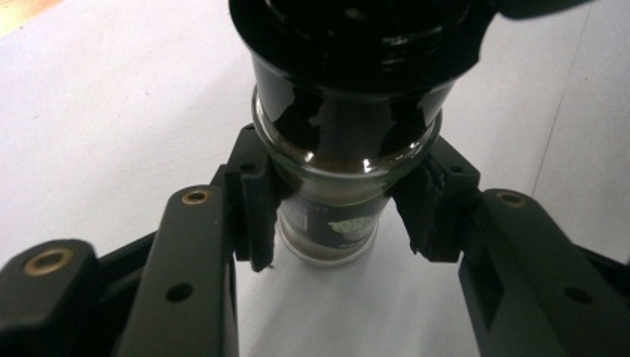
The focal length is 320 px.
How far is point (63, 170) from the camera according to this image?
0.493ft

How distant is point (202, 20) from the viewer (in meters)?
0.20

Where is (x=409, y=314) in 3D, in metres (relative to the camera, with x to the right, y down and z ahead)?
(0.036, 0.052, 0.123)

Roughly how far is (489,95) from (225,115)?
14.4 cm

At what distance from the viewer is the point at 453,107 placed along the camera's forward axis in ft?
0.57

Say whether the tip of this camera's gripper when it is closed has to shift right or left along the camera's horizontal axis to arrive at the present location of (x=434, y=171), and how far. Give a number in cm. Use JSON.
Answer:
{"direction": "right", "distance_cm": 2.0}

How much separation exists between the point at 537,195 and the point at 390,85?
0.479 ft

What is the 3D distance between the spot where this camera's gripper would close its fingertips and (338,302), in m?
0.06

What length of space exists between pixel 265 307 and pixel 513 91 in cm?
17.2

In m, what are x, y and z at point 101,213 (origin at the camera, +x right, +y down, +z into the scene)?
(-0.094, 0.015, 0.141)

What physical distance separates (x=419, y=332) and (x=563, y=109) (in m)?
0.14

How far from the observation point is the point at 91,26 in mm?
199

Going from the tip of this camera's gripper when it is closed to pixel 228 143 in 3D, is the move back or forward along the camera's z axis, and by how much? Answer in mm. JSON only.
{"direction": "forward", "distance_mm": 52}

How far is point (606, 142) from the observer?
16.4 cm

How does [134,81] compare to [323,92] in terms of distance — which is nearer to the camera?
[323,92]

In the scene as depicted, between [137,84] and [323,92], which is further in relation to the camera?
[137,84]

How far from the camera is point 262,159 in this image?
66 mm

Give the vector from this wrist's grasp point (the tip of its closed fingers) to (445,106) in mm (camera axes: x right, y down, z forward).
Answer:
(65, -34, 66)

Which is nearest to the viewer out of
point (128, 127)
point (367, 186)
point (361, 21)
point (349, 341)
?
point (361, 21)

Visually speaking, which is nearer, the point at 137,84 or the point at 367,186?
the point at 367,186

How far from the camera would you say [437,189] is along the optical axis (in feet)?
0.21

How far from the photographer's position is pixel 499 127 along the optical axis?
167mm

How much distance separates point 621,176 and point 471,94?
80 millimetres

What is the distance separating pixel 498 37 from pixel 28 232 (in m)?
0.27

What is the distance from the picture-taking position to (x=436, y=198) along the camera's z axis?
0.06 metres

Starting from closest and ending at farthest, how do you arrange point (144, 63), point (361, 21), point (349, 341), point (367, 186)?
point (361, 21), point (367, 186), point (349, 341), point (144, 63)

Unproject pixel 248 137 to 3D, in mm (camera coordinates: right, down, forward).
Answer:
(-16, -10, 76)
